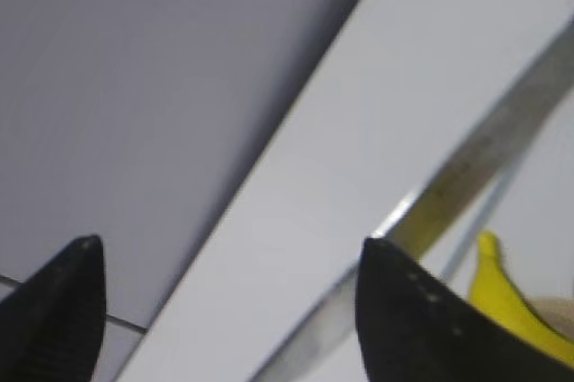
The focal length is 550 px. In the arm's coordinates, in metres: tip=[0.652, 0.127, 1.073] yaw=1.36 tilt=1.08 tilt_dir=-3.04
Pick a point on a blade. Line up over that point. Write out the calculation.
Blade: at (421, 218)
Going straight down, the gripper lands: below the picture
Offset right in the picture ≈ 0.005 m
Offset up in the picture ≈ 0.143 m
Picture right, in the arm's axes = (cos(yaw), sin(yaw)) = (cos(1.36), sin(1.36)) = (0.209, 0.978)
Picture up, in the arm's axes = (-sin(yaw), cos(yaw)) = (-0.978, 0.209)
Move = offset right · picture right + offset up · picture up = 0.005 · (0.209, 0.978) + 0.143 · (-0.978, 0.209) = (-0.139, 0.035) m
Goal = tip + move = (0.652, 0.127) + (-0.139, 0.035) = (0.513, 0.162) m
Distance to move = √((-0.139)² + 0.035²) = 0.143 m
Lined up before the move (within 0.02 m)? 0.143 ≥ 0.02, so no
